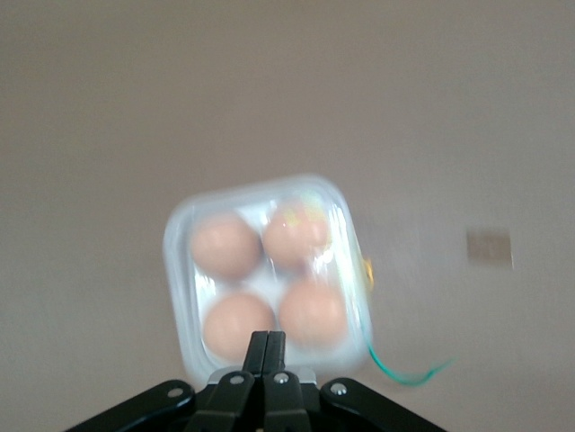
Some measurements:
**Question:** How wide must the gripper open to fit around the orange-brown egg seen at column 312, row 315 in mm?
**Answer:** About 36 mm across.

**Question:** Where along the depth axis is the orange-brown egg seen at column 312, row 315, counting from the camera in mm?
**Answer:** Close to 184 mm.

